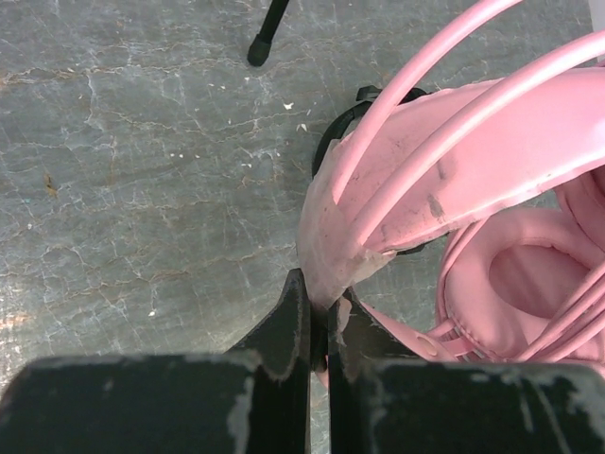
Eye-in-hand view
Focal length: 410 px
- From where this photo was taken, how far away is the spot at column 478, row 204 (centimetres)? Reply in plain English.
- From the lens, the spot at column 478, row 204 is about 10.3 centimetres away.
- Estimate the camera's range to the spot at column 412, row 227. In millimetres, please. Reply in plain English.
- Looking through the camera, the spot at column 412, row 227 is about 103 millimetres away.
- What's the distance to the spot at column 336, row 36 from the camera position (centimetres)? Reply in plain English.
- In this image, the depth of the spot at column 336, row 36 is roughly 44.1 centimetres.
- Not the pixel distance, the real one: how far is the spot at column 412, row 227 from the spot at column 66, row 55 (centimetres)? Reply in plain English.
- Taking depth into account, the spot at column 412, row 227 and the spot at column 66, row 55 are 33.5 centimetres apart.
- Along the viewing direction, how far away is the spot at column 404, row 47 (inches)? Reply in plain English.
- From the lens, the spot at column 404, row 47 is about 19.0 inches away.
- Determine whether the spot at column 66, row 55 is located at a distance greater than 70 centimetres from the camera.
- nope
